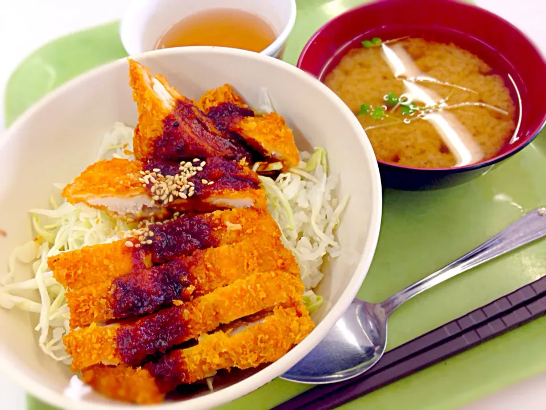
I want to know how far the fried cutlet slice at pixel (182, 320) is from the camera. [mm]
About 213 mm.
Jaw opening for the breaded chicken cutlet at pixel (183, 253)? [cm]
About 10.1 cm.
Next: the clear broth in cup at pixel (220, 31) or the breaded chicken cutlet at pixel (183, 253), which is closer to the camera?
The breaded chicken cutlet.
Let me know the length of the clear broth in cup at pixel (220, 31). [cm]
About 6.9 cm.
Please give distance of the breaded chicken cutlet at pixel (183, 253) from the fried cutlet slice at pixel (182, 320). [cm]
About 2.9 cm.
